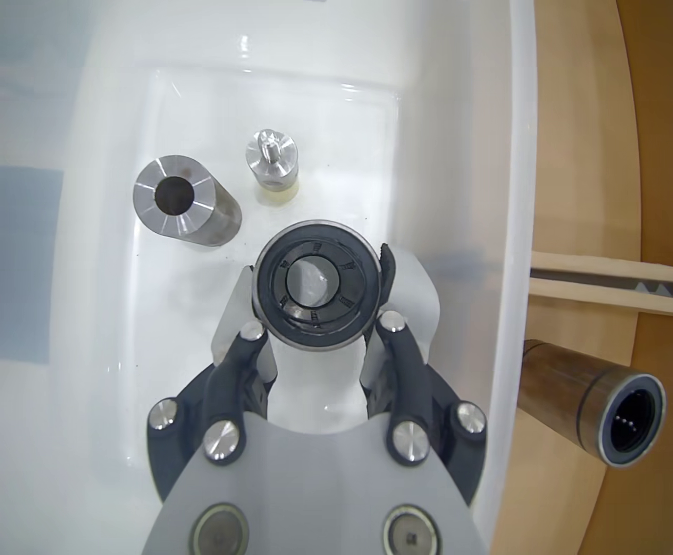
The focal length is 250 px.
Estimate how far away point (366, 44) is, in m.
0.170
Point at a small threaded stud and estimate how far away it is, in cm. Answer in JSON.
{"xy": [273, 156], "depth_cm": 11.8}
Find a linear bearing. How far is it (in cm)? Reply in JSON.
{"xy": [593, 403], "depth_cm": 11.3}
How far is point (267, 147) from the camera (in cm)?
11.7
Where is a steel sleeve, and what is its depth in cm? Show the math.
Position in the image: (182, 204)
Edges: (158, 233), (214, 177)
Size in pixels = sqrt((214 - 158)^2 + (233 - 177)^2) = 79 px
Physical size ≈ 3.6 cm
Distance from the camera = focal length * physical size / size in pixels = 250 * 3.6 / 79 = 11.4 cm
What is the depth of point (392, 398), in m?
0.069
